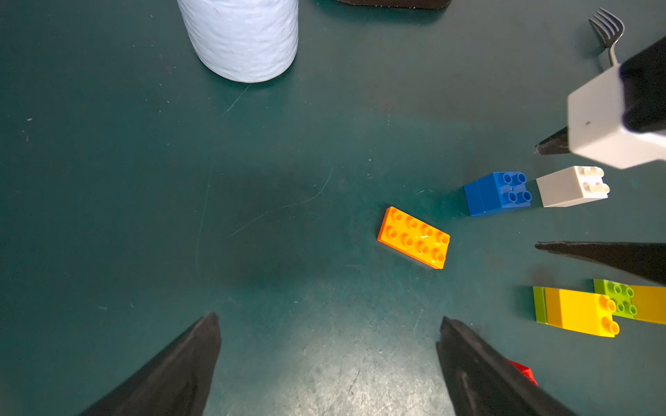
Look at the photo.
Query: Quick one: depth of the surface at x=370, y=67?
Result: about 0.261m
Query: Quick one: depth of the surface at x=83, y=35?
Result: about 0.207m
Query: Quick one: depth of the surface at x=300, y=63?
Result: about 0.244m
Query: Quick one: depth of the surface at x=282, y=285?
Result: about 0.189m
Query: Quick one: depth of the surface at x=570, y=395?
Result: about 0.210m
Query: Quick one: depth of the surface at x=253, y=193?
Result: about 0.202m
